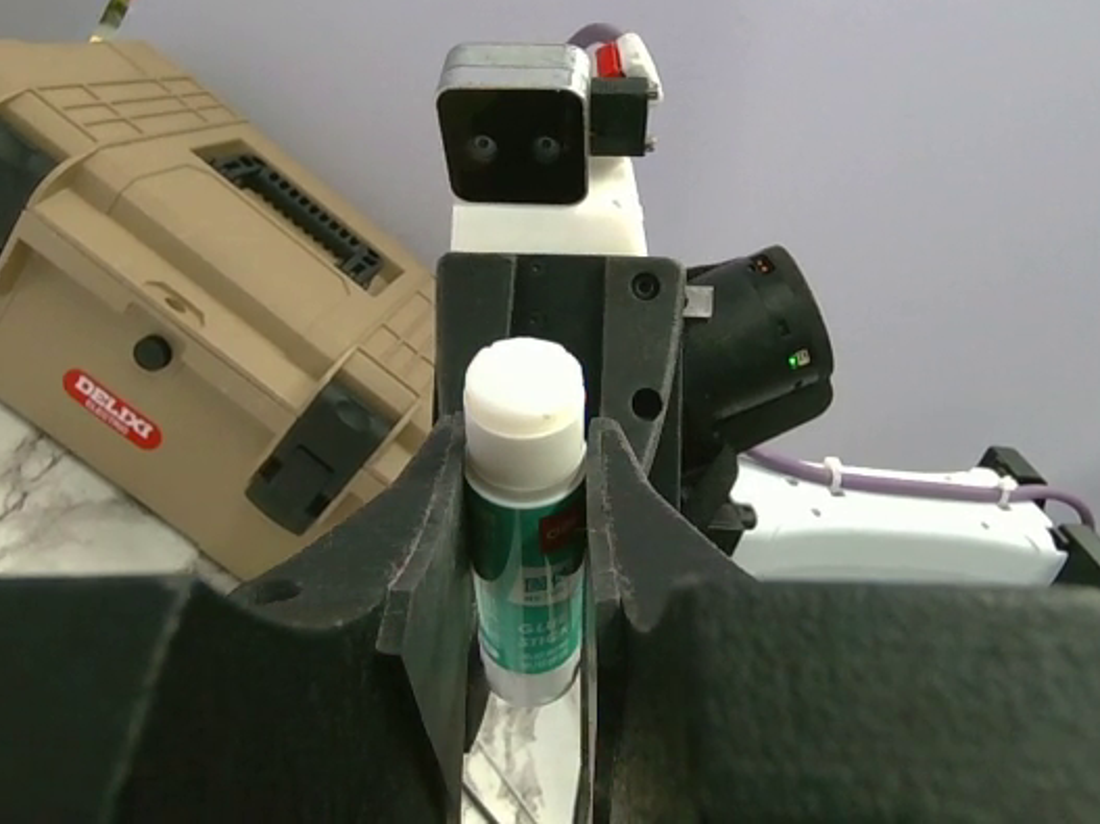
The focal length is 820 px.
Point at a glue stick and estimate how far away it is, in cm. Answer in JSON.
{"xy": [524, 405], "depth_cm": 11.4}
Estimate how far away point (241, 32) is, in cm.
72.6
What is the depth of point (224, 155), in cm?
62.8
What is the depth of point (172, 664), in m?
0.03
